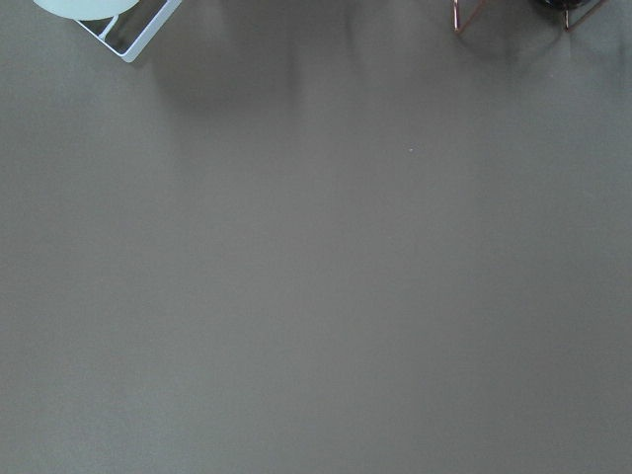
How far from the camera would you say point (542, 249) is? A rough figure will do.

About 38 cm.

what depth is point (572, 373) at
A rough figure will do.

About 38 cm.

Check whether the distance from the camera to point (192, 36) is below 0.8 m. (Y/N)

Y.

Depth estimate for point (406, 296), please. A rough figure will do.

About 38 cm.

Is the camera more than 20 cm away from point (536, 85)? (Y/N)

Y.

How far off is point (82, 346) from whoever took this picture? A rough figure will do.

About 38 cm.

